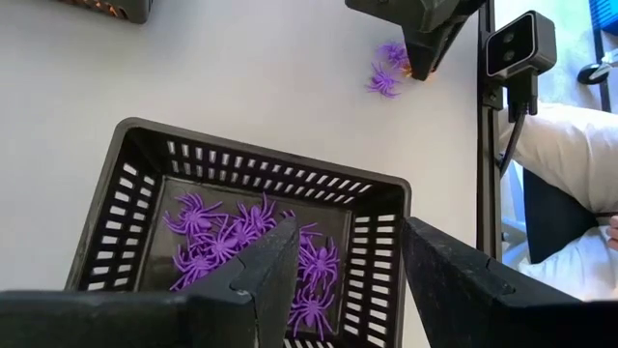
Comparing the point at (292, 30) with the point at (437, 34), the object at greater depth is the point at (292, 30).
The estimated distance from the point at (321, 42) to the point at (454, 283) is 24.1 cm.
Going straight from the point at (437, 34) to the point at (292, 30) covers 11.3 cm.
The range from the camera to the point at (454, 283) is 6.7 cm.
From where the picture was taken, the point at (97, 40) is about 20.6 cm away.
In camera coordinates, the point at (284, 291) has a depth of 8.3 cm.
